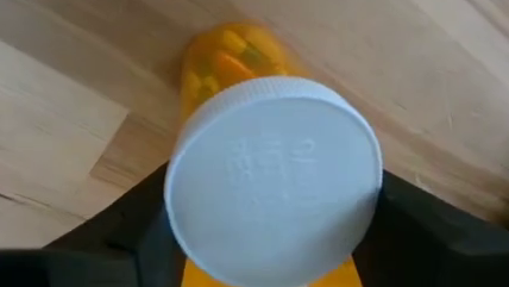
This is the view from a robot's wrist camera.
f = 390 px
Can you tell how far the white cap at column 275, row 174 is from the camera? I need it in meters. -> 0.077 metres
